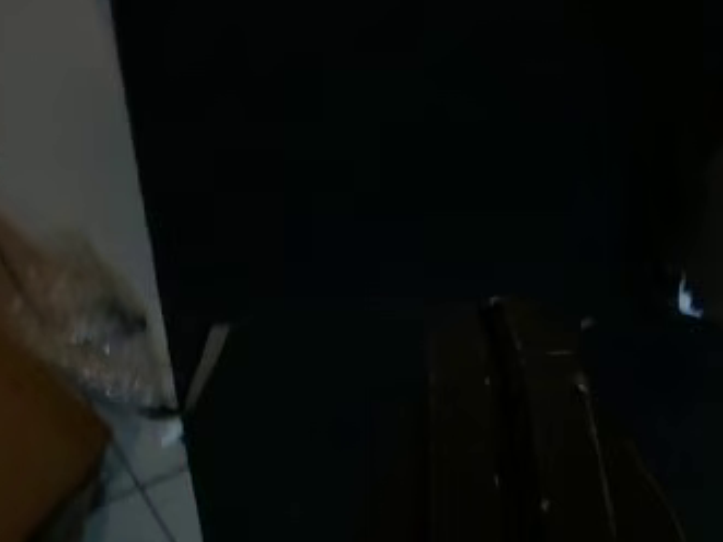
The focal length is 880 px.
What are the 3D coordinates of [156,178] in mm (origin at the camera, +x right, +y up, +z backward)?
(-159, 73, -690)

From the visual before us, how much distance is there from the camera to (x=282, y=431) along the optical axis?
0.729m

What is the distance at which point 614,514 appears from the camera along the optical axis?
71 millimetres

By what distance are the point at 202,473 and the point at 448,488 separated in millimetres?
721

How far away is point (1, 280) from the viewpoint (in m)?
0.760

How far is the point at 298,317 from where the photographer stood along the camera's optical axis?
0.693m

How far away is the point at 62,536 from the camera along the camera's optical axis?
2.668 feet

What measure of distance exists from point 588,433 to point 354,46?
1.901 feet

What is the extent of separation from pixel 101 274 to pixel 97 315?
0.036 meters

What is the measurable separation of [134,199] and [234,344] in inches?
5.50

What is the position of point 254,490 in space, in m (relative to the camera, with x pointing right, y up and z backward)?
(-0.089, -0.186, -0.756)

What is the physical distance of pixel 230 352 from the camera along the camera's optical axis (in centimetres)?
71.8

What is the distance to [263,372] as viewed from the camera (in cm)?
71.6

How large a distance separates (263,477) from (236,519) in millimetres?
52

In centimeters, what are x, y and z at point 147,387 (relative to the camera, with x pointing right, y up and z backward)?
(-17.7, -9.7, -74.7)

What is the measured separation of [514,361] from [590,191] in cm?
55.7

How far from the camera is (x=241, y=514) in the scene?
76.8 cm

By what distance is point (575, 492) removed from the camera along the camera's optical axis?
72 mm
